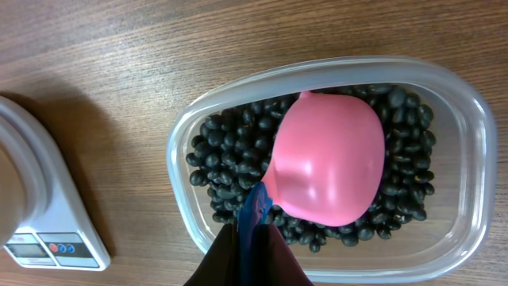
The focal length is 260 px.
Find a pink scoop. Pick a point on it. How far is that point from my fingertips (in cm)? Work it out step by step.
Where the fingertips would meet: at (250, 237), depth ≈ 9.5 cm
Pink scoop: at (330, 159), depth ≈ 12.0 cm
Ahead = object depth − fingertip depth = 12.0 − 9.5 = 2.5 cm
Right of the fingertips ≈ 3.7 cm
Down from the fingertips ≈ -2.7 cm
Total distance = √(ahead² + right² + down²) = √(2.5² + 3.7² + (-2.7)²) = 5.2 cm
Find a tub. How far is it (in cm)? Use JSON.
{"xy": [468, 159], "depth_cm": 11.4}
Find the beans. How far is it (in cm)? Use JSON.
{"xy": [230, 159], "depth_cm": 14.7}
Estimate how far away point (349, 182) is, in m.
0.123
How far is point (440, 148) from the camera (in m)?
0.177
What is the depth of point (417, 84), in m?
0.109
